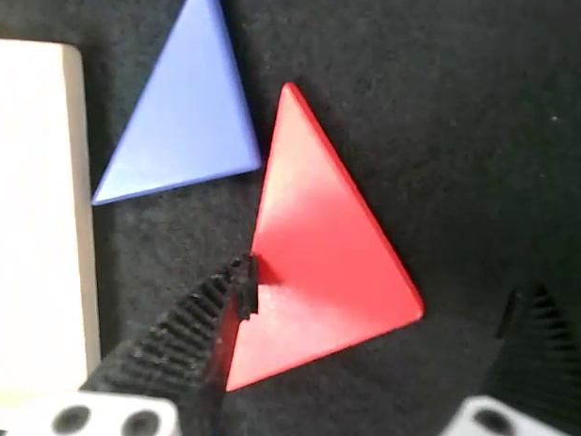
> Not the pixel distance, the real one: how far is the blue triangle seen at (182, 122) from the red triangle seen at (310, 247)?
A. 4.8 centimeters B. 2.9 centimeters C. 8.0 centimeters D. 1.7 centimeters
A
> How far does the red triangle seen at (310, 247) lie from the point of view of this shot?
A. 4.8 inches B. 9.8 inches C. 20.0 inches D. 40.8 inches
A
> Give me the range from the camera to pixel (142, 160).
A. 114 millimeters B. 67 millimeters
A
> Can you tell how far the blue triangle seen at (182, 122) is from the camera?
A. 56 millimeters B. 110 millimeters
B
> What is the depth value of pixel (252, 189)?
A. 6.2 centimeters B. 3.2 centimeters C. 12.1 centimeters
C
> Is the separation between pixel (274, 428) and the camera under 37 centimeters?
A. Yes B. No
A
